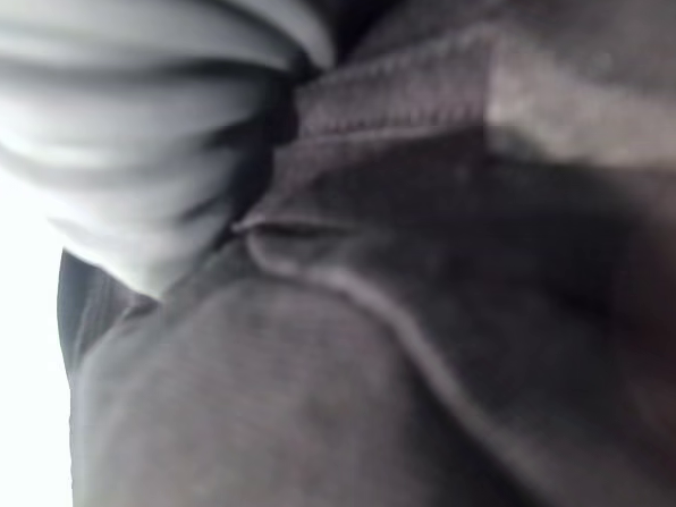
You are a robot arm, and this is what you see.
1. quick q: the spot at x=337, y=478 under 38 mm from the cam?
no
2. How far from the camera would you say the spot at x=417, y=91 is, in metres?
The camera is 0.065 m from the spot at x=417, y=91.
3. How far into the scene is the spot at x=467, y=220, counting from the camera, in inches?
Estimated at 2.5 in.
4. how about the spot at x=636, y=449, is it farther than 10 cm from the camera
no
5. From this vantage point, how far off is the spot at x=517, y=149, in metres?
It's roughly 0.068 m from the lens.
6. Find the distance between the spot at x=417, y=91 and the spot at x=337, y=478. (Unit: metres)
It's about 0.066 m.
